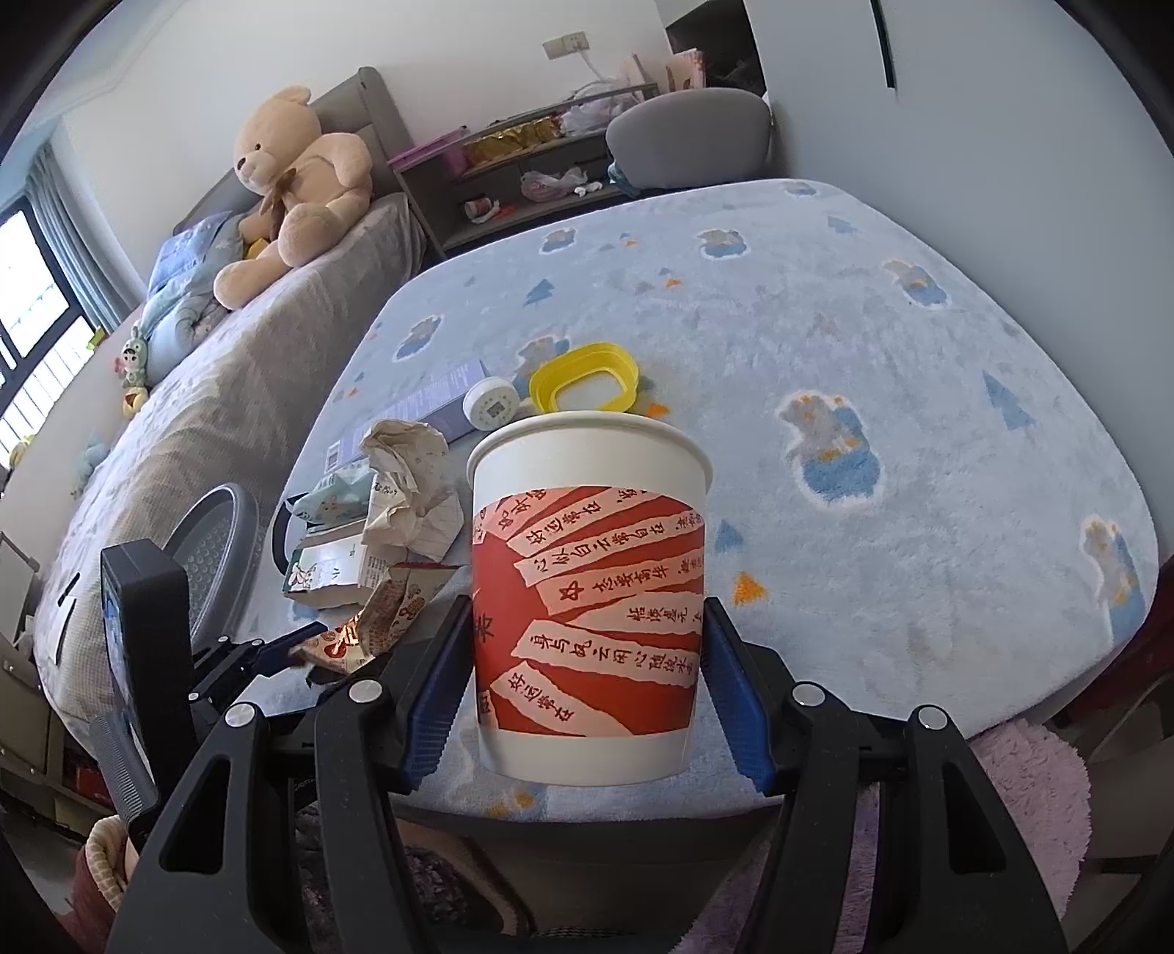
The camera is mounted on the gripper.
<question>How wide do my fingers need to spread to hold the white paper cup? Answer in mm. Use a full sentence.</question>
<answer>Width-wise, the white paper cup comes in at 53 mm.</answer>
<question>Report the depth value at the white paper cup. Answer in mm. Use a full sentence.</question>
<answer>The distance between the lens and the white paper cup is 94 mm.</answer>
